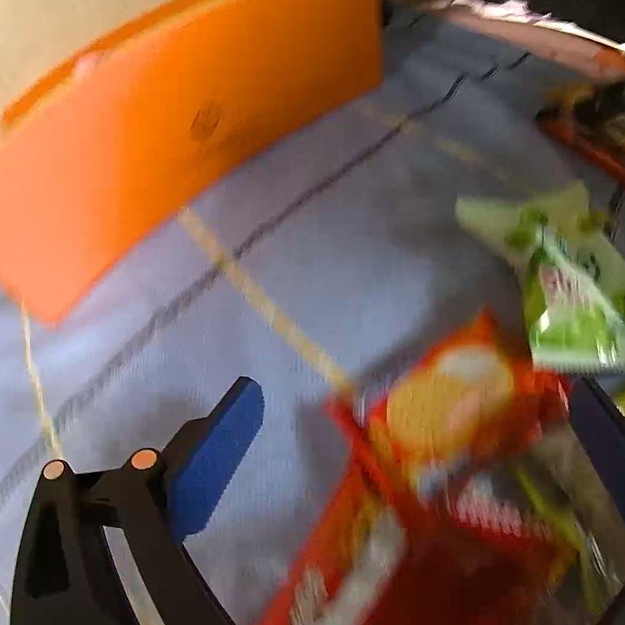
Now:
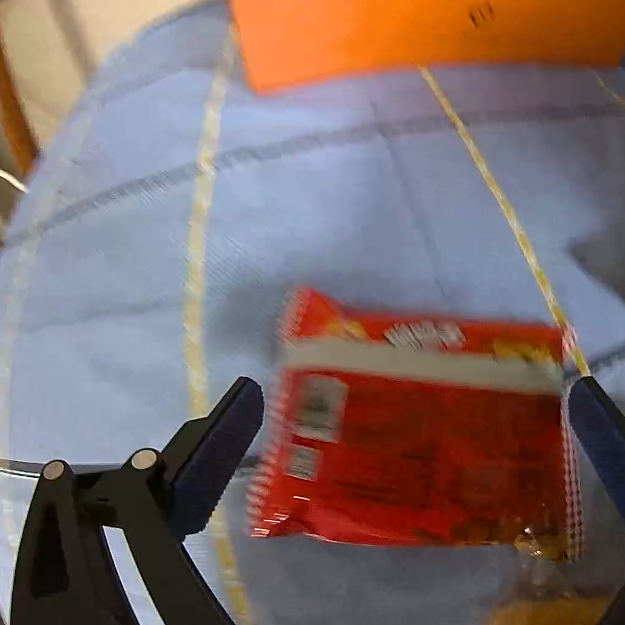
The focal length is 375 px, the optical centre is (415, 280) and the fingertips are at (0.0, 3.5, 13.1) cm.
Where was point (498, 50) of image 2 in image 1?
[248, 141]
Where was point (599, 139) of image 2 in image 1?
[382, 184]
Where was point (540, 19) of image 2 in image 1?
[273, 83]
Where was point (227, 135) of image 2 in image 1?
[52, 386]
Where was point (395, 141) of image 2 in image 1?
[173, 327]
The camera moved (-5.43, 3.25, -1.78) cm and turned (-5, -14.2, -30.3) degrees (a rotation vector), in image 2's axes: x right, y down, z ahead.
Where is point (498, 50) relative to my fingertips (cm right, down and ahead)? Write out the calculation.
In image 1: (248, 141)
Lens distortion: too large to triangulate
Estimated depth ≈ 22.8 cm
Right of the camera ≈ 6.0 cm
Down from the camera ≈ -16.6 cm
Offset = (right, down, depth) − fingertips = (6.0, -16.6, 22.8) − (0.0, 3.5, 13.1) = (6.0, -20.1, 9.7) cm
If I closed now, would that point be between the fingertips? no
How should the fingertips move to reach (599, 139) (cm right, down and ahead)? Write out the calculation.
In image 1: (382, 184)
Lens distortion: too large to triangulate
Estimated depth ≈ 19.9 cm
Right of the camera ≈ 11.3 cm
Down from the camera ≈ -8.6 cm
Offset = (right, down, depth) − fingertips = (11.3, -8.6, 19.9) − (0.0, 3.5, 13.1) = (11.3, -12.1, 6.8) cm
If I closed now, would that point be between the fingertips? no
